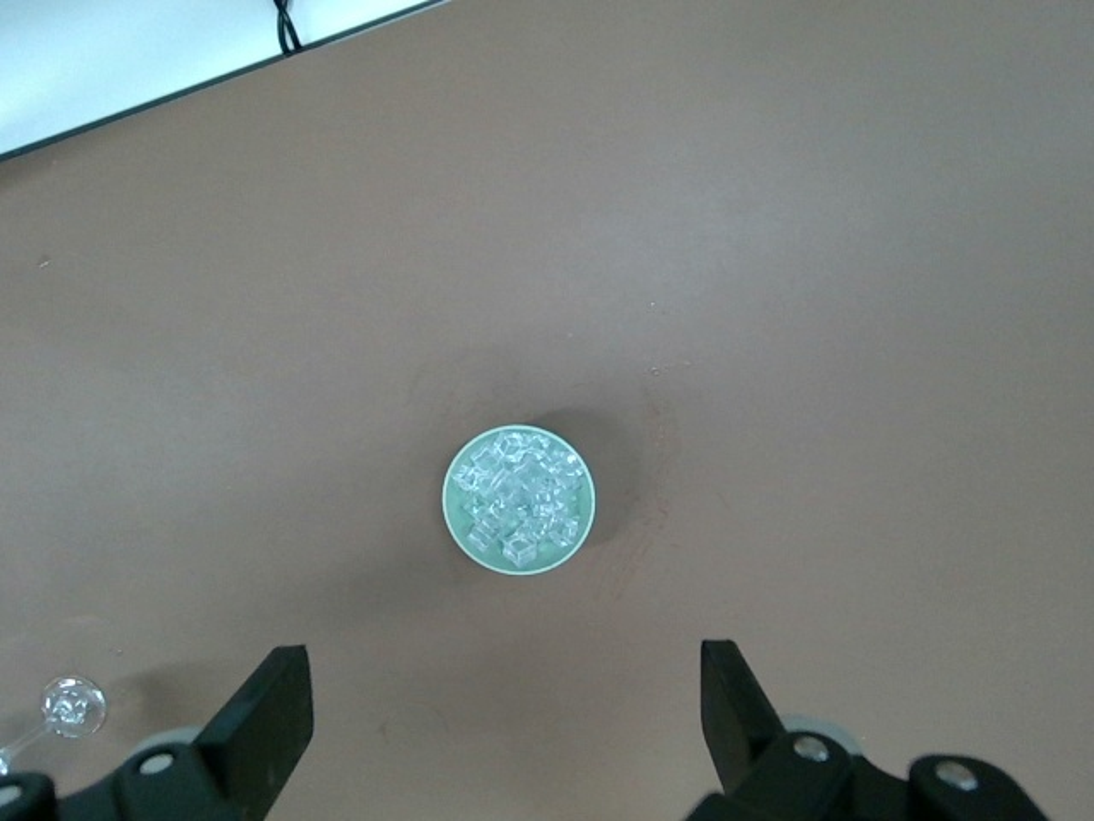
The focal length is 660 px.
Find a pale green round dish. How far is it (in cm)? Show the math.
Position in the image: (453, 496)
Endpoints: (443, 500), (594, 500)
Apparent size = 594 - 443 = 151 px
Physical size ~ 13.3 cm
Distance = focal length * physical size / apparent size = 660 * 13.3 / 151 = 58.1 cm
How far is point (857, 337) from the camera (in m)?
0.59
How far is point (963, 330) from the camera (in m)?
0.58
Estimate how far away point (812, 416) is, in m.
0.60
